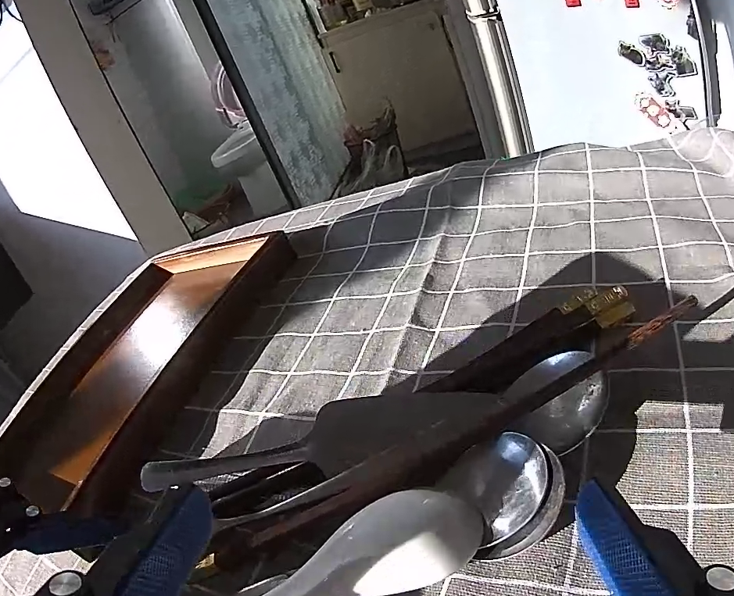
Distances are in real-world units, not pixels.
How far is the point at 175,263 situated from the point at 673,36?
84.6cm

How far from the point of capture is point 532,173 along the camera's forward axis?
13.41 inches

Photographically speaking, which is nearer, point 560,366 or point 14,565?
point 560,366

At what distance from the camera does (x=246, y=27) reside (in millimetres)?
1368

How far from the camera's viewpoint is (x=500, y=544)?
140 millimetres

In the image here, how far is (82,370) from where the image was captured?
14.46 inches

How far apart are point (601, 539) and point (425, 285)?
0.696ft

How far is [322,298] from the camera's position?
0.323 metres

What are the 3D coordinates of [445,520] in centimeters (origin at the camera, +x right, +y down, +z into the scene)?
(2.6, 7.4, 14.6)

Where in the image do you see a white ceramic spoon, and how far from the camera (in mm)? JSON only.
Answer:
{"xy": [385, 553], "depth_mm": 140}

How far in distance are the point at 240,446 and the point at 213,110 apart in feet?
8.616

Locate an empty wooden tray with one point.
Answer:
(143, 365)

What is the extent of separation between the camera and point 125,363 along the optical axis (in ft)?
1.128

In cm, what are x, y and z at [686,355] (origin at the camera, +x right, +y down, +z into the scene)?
(13.9, 2.2, 17.5)

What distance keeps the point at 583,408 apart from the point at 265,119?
1.441 m

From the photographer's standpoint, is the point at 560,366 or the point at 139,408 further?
the point at 139,408

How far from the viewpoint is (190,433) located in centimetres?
25.9

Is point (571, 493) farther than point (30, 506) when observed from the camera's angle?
No

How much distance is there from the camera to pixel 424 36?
1847 mm
